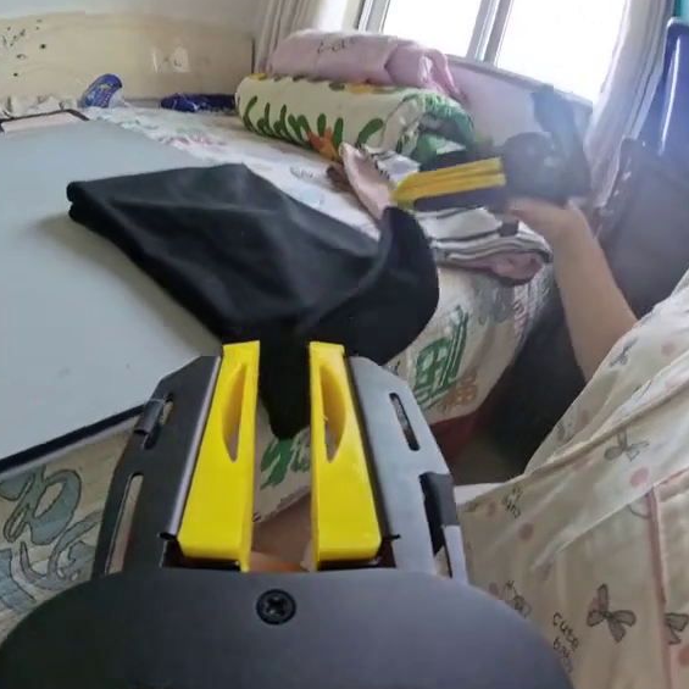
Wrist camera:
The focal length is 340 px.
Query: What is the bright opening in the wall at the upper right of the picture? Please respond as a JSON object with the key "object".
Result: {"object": "window"}
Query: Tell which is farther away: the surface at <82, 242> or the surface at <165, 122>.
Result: That would be the surface at <165, 122>.
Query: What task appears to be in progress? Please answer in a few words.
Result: Handling or folding black fabric
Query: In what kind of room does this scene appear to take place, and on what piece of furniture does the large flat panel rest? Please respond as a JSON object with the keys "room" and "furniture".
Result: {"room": "bedroom", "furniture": "bed"}
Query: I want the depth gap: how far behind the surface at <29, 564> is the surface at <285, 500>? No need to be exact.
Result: Just about 30cm.
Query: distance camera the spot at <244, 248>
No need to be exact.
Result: I'd say 38cm.
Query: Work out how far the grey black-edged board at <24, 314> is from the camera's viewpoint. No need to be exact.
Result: That's 24cm.
